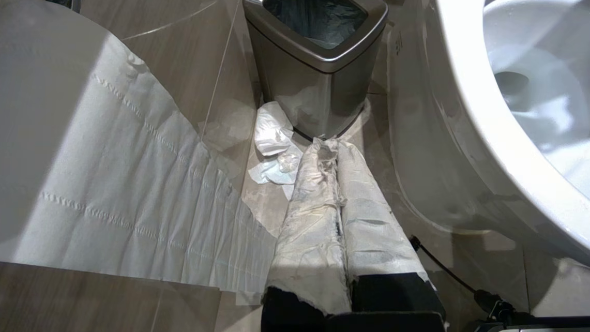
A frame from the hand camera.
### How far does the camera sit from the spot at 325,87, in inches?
Roughly 22.1 in.

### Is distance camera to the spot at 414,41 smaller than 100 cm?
Yes.

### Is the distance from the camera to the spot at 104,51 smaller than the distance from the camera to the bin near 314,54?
Yes.

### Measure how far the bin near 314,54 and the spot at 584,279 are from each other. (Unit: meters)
Roughly 0.686 m.

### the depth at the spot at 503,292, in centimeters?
Roughly 64.9 cm.

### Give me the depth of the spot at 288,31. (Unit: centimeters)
Roughly 52.7 cm.

